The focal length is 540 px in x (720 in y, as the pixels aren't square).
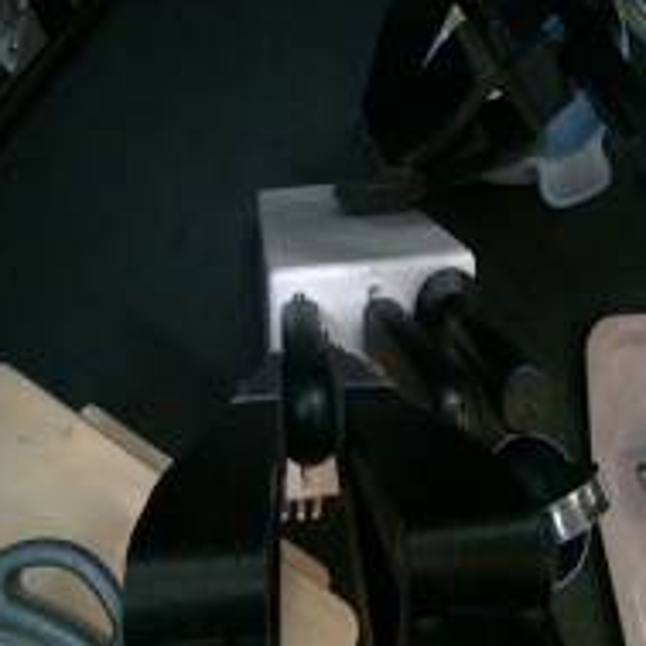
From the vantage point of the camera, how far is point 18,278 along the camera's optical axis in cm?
30.4

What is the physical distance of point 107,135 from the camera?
1.055ft

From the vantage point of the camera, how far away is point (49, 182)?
0.32m

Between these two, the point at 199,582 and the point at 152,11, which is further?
the point at 152,11

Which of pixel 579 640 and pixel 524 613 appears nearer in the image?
pixel 524 613

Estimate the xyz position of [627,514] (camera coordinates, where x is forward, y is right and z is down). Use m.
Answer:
(0.304, 0.166, 0.079)

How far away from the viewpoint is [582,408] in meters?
0.31

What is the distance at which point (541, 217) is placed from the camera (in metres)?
0.33

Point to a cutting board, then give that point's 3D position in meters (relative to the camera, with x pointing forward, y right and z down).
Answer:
(25, 490), at (0.171, -0.097, 0.041)

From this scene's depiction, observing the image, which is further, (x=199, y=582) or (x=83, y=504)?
(x=83, y=504)

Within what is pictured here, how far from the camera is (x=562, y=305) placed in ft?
1.06

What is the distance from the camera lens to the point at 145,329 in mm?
305

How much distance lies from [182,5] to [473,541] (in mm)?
338

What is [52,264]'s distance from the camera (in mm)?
307

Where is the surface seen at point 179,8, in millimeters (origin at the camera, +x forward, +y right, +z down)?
(338, -93, -154)

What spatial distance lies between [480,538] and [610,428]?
0.27 meters

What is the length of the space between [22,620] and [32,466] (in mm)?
55

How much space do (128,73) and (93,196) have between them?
6.5 centimetres
